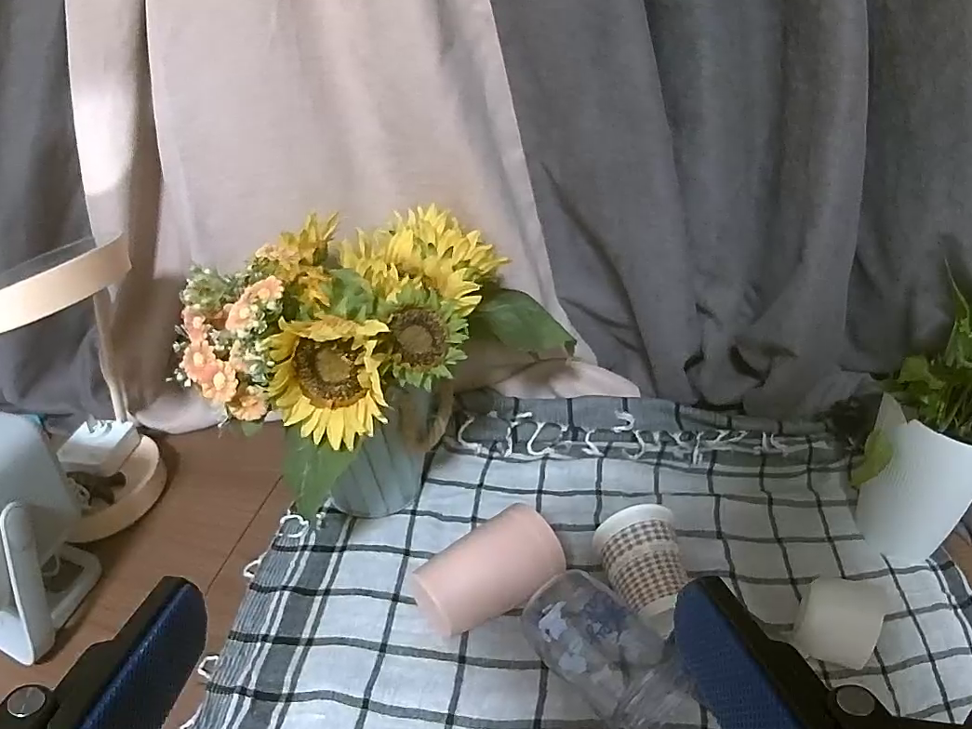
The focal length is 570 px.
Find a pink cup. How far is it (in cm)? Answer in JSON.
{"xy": [500, 561], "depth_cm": 40.9}
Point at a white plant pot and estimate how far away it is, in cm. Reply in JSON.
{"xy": [929, 482], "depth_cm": 36.3}
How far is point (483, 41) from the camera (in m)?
0.48
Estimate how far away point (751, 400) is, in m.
0.58
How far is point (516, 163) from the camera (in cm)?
55.2
